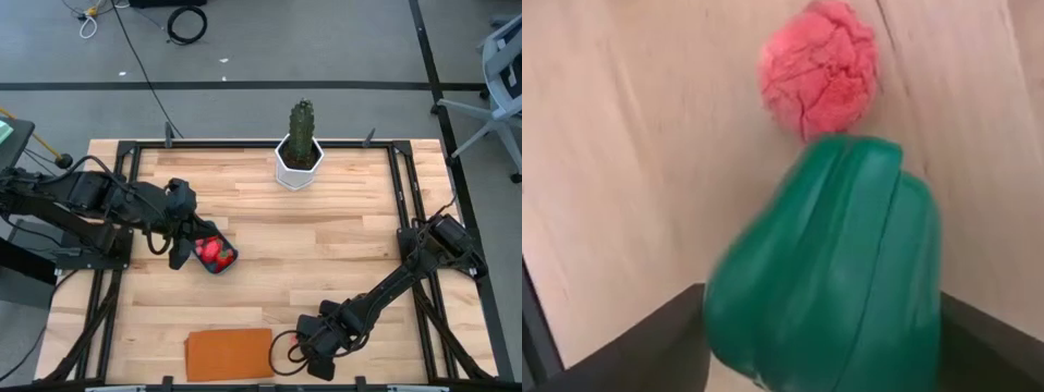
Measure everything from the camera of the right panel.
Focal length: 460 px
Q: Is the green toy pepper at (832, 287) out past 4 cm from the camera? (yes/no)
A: yes
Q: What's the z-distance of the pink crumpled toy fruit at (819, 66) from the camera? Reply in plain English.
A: It's roughly 9.9 cm from the lens.
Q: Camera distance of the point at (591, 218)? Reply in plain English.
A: Around 13.6 cm.
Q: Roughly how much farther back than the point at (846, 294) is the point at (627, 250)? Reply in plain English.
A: My estimate is 5.9 cm.
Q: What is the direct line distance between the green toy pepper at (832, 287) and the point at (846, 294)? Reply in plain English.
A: It's about 0.3 cm.
